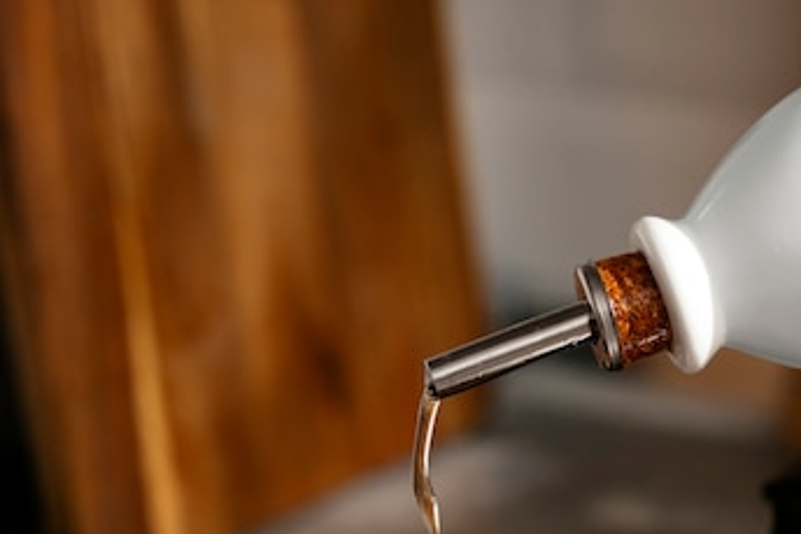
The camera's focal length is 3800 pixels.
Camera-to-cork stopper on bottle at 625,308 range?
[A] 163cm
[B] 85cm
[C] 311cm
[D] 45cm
B
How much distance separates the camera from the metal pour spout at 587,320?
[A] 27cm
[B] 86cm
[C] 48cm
B
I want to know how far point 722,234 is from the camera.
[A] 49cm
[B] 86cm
B
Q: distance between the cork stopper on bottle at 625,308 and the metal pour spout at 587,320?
1cm
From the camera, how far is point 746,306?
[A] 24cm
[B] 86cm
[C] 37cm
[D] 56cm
B
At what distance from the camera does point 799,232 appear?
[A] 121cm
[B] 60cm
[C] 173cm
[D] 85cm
D
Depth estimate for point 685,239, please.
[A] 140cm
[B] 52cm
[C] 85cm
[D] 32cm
C
